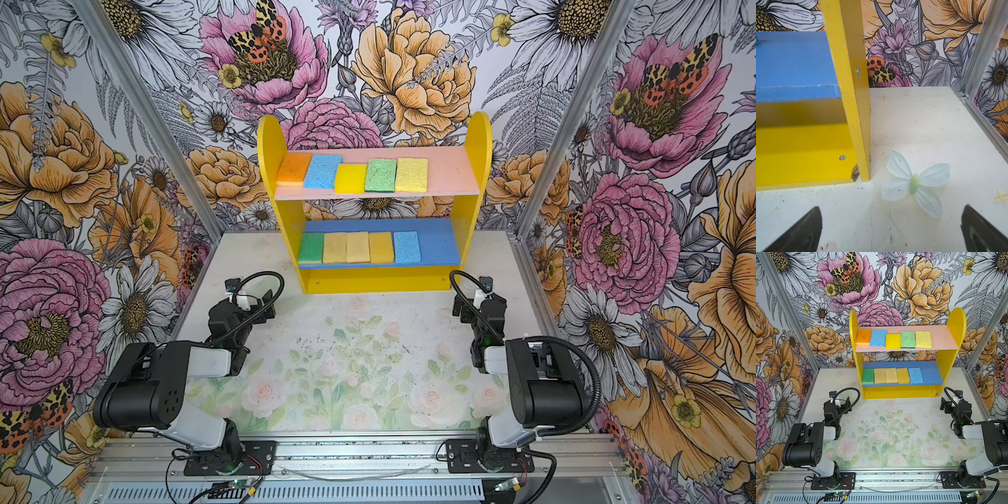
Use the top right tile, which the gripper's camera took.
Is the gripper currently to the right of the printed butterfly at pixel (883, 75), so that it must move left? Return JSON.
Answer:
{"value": true}
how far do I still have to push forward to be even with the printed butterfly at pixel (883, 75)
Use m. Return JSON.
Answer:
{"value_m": 0.391}
